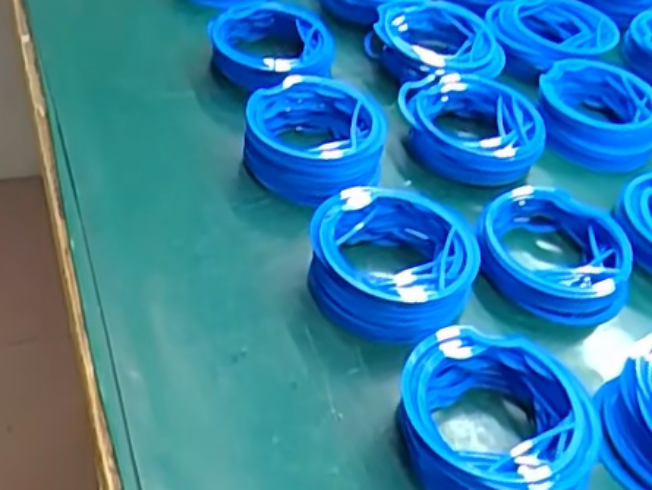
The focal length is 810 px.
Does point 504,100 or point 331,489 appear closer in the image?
point 331,489

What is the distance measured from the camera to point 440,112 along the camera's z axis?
0.654m

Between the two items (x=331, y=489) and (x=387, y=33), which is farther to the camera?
(x=387, y=33)

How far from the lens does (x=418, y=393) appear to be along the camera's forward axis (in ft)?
1.422

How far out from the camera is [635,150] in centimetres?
65.4

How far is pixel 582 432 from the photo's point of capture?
0.421 m

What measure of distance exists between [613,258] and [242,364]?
0.832ft

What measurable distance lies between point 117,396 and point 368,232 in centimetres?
19.8

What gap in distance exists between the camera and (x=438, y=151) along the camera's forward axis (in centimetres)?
61.0

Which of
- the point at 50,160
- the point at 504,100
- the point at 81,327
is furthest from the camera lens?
the point at 504,100

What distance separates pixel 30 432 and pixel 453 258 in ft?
2.964

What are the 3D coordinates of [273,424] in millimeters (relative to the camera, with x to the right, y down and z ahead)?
(-28, 96, 434)

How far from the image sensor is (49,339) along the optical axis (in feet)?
4.155

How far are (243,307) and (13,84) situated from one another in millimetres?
1112

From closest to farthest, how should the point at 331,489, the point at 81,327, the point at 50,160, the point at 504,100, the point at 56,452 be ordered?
the point at 331,489 → the point at 81,327 → the point at 50,160 → the point at 504,100 → the point at 56,452

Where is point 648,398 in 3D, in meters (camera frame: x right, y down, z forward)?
(0.175, 0.083, 0.452)

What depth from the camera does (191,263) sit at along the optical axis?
507 millimetres

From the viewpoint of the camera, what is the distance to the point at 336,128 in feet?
2.054

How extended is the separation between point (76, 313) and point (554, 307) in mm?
294

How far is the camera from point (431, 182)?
2.012 ft

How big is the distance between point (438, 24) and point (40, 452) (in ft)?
2.752

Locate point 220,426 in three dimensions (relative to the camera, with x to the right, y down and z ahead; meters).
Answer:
(-0.056, 0.096, 0.429)

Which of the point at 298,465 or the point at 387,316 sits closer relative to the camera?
the point at 298,465
